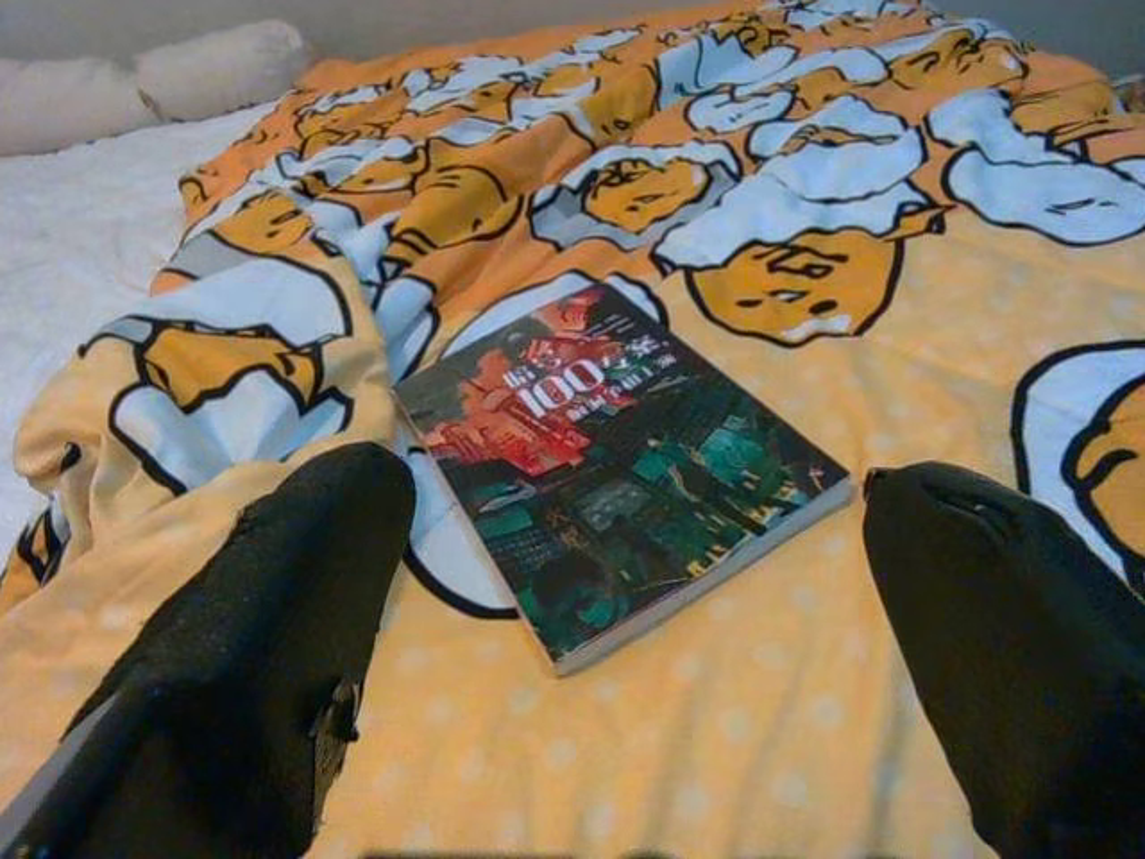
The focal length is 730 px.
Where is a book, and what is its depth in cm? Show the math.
Position in the image: (621, 478)
Edge pixels: (476, 534), (730, 379)
Apparent span = sqrt((730 - 476)^2 + (534 - 379)^2) = 298 px
True span ≈ 14.0 cm
Depth = focal length * true span / apparent span = 730 * 14.0 / 298 = 34.3 cm
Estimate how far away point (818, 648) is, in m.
0.251
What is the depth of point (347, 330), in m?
0.418
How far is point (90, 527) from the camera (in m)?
0.285
